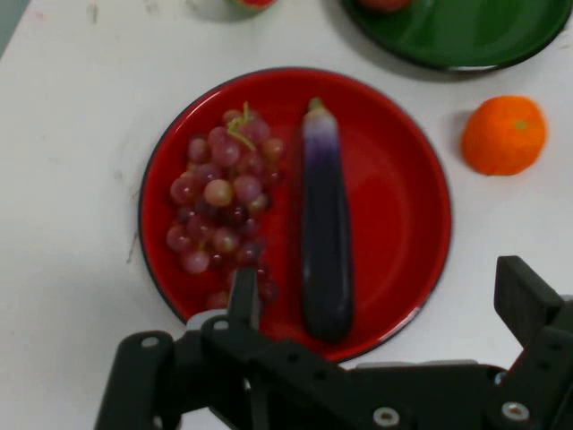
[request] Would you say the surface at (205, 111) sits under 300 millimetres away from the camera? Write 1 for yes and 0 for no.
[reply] 0
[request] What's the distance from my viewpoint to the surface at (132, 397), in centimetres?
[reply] Somewhere near 10.7 centimetres.
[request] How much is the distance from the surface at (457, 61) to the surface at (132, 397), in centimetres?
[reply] Straight line: 44.5 centimetres.
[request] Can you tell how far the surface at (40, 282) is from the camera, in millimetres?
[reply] 447 millimetres or so.
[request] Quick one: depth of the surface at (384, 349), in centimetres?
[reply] 41.8 centimetres or so.
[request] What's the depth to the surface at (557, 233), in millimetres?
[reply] 445 millimetres or so.
